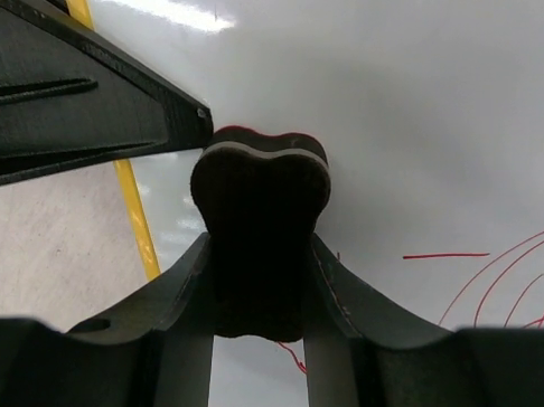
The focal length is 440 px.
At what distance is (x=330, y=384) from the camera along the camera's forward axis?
9.3 centimetres

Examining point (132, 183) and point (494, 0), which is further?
point (132, 183)

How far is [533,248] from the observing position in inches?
6.42

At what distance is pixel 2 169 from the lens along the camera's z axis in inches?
5.26

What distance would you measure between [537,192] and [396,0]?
8.3 centimetres

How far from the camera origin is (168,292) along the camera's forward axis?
3.64 inches

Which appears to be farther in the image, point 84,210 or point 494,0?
point 84,210

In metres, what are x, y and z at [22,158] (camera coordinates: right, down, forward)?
(-0.080, -0.015, 0.137)

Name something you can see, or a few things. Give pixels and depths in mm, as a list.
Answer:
- whiteboard [440, 87]: 142 mm
- black eraser [261, 210]: 137 mm

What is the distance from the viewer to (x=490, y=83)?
0.141 meters

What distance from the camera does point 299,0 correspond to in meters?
0.134

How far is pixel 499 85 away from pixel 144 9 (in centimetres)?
11.7

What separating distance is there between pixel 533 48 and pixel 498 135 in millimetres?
29

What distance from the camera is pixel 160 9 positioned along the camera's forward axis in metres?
0.136

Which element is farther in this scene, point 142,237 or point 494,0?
point 142,237

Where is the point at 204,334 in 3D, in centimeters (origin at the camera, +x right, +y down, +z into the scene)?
(-1.9, 3.6, 12.0)

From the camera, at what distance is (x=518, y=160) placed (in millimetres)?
150

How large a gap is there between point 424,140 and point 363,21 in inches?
1.76
